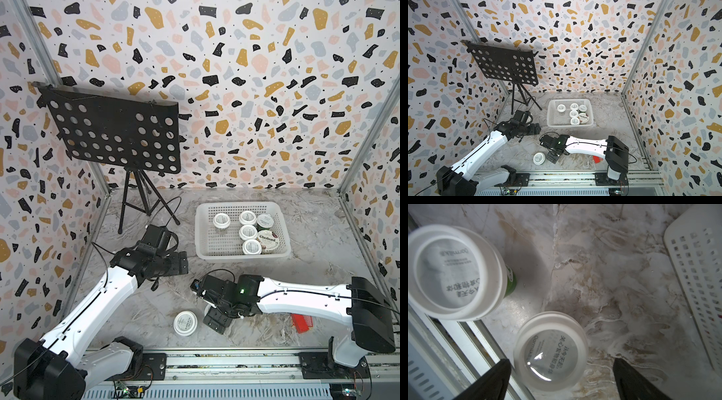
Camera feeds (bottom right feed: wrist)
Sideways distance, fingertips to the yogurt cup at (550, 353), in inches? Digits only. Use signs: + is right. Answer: -0.5
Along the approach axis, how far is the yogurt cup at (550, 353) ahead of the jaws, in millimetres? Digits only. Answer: 13
